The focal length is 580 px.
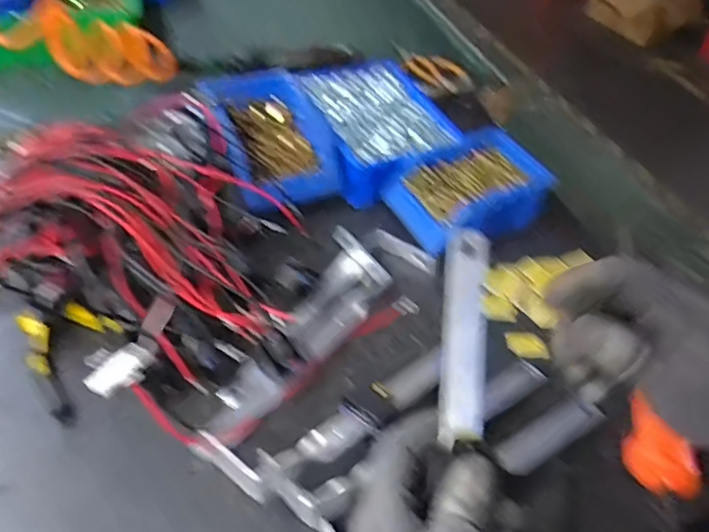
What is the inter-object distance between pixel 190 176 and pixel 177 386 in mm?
204

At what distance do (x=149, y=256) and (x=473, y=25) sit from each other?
2.44 metres

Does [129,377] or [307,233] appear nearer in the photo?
[129,377]

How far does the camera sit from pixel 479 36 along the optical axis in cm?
259.2

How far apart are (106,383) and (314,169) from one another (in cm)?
42.4

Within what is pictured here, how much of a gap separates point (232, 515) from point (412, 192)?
370 mm

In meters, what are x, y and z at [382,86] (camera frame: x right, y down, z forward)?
(0.037, -0.233, 0.761)

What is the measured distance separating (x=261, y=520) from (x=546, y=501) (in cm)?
20.9

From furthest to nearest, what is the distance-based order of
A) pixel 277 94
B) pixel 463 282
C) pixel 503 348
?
pixel 277 94
pixel 503 348
pixel 463 282

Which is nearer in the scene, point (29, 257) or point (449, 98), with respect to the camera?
point (29, 257)

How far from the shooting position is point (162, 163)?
0.56 m

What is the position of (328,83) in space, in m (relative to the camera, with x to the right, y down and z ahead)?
(-0.033, -0.231, 0.742)

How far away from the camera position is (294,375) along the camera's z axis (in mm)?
495

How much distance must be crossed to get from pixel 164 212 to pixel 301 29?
0.57 m

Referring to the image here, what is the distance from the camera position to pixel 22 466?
447 millimetres

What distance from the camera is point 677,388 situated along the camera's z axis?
0.986 ft

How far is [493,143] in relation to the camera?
0.67 meters

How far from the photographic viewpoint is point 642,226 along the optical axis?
6.171 feet

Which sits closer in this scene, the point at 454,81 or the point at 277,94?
the point at 277,94

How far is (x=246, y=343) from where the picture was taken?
19.70 inches

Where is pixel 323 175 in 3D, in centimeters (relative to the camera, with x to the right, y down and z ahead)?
(-3.6, -10.5, 67.3)

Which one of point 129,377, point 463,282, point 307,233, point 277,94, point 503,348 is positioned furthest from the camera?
point 277,94

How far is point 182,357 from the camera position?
48.2cm
